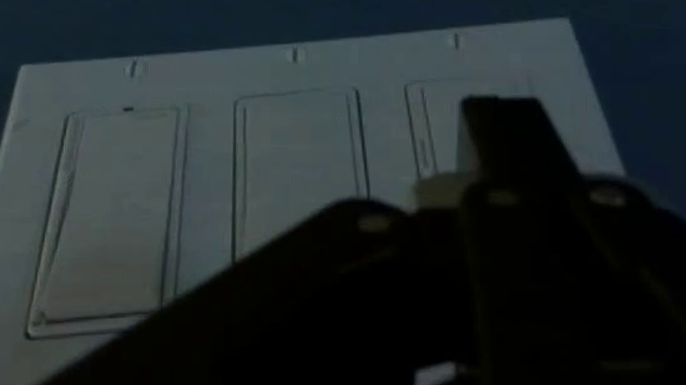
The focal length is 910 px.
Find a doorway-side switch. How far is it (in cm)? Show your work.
Position in the image: (299, 130)
Edges: (237, 176), (365, 167)
Apparent size = √((365 − 237)² + (176 − 167)²) = 128 px
Physical size ≈ 3.3 cm
Distance = focal length × physical size ÷ apparent size = 910 × 3.3 ÷ 128 = 23.5 cm
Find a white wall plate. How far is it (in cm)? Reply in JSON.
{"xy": [177, 151], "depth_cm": 23.8}
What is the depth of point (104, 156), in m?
0.239
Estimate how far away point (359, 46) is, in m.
0.263
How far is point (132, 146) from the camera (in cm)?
24.1
